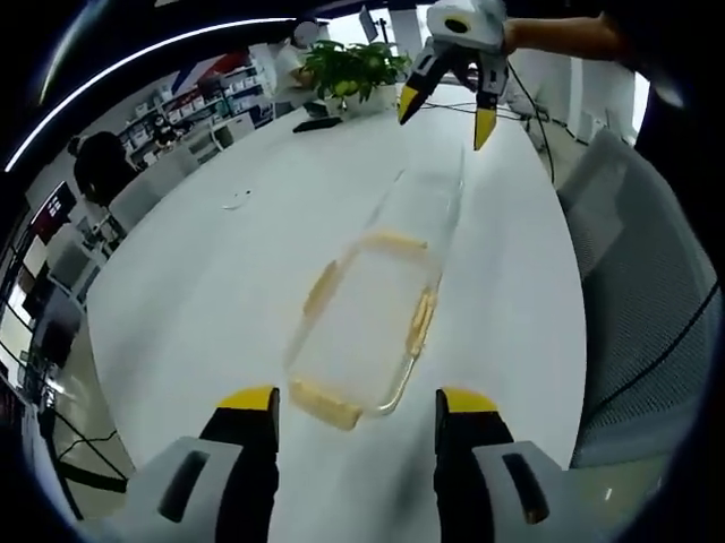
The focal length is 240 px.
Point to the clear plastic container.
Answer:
(363,328)

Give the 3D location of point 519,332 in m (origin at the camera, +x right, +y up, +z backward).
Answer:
(0.151, -0.050, -0.186)

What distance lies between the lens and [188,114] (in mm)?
3298

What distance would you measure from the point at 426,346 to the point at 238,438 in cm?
16.9

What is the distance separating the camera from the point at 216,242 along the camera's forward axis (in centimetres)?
35.9

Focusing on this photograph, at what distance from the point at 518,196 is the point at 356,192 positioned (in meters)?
0.268

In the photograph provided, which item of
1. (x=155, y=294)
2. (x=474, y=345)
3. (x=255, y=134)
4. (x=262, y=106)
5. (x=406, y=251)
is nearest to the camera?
(x=474, y=345)

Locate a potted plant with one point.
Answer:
[351, 69]

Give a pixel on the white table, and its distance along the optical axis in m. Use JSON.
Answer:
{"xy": [204, 293], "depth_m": 0.287}

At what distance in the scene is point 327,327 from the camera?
22.5 cm

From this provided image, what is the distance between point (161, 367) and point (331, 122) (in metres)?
0.809

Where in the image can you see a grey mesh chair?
(647, 307)

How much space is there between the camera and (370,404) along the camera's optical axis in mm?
175

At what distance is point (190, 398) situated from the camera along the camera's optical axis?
0.630 feet

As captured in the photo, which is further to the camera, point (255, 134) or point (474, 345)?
point (255, 134)

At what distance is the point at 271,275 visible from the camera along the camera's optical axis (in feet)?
0.928

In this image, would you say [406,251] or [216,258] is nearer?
[406,251]

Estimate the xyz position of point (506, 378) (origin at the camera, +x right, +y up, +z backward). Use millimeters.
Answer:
(126, -85, -164)

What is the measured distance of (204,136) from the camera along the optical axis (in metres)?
2.255

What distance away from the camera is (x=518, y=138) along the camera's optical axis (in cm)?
47.7

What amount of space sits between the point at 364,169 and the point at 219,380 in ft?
1.350
